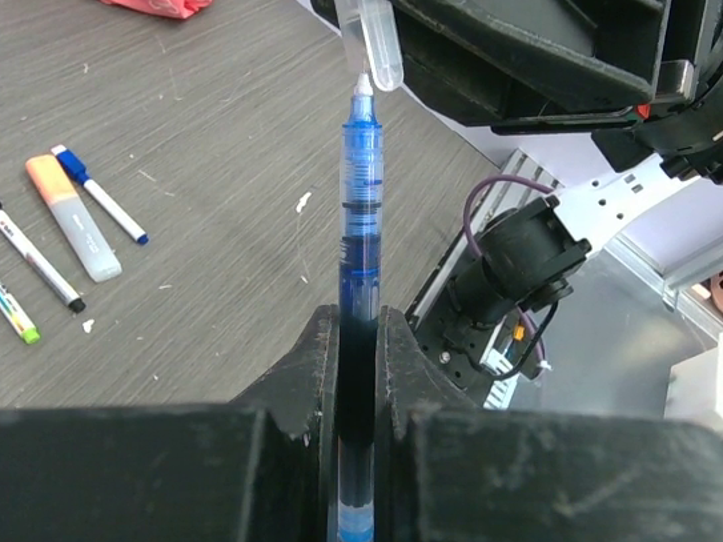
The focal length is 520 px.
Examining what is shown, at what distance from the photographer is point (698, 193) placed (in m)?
0.67

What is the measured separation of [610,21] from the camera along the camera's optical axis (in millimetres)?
130

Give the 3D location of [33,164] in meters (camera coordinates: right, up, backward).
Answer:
(-0.260, 0.085, -0.409)

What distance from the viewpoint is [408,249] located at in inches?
22.25

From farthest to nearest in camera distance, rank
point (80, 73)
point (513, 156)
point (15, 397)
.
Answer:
point (513, 156) → point (80, 73) → point (15, 397)

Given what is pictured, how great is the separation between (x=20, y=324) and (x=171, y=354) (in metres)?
0.10

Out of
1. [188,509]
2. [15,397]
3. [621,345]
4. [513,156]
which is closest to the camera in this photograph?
[188,509]

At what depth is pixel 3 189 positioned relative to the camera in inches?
15.97

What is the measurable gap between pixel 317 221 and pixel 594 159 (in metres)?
0.42

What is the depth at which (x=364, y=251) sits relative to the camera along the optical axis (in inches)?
4.54

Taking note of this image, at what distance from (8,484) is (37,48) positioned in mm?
581

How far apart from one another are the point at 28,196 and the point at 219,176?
6.33 inches

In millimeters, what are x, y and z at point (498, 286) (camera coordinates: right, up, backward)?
(128, -15, -488)

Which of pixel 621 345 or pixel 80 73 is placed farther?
pixel 621 345

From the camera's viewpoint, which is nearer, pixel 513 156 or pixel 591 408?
pixel 591 408

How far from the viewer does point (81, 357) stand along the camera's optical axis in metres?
0.37

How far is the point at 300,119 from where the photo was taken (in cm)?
59.4

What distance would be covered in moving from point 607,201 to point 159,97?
0.43 m

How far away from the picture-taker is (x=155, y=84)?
526mm

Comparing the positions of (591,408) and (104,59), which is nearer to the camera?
(104,59)

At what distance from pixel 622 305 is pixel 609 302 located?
24mm

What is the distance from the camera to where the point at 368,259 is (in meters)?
0.12

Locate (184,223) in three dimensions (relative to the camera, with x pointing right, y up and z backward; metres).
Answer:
(-0.157, 0.043, -0.462)
